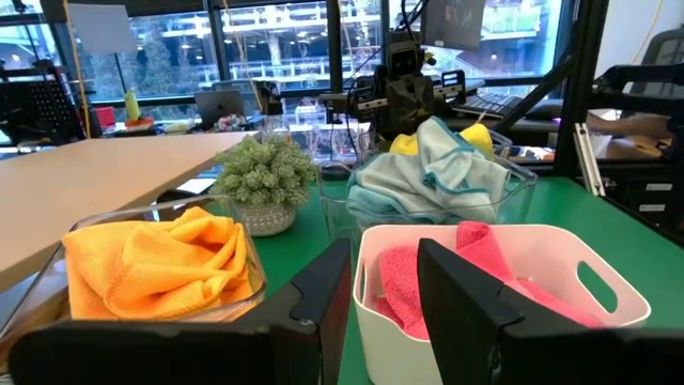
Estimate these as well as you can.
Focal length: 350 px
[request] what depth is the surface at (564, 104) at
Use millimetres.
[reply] 674 mm
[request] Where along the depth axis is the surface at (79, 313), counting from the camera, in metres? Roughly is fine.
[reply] 0.26 m
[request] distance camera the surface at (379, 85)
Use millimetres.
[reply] 584 mm
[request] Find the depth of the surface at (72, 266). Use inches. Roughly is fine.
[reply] 11 in
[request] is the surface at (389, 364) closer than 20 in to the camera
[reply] yep
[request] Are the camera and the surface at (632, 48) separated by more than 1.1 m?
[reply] yep
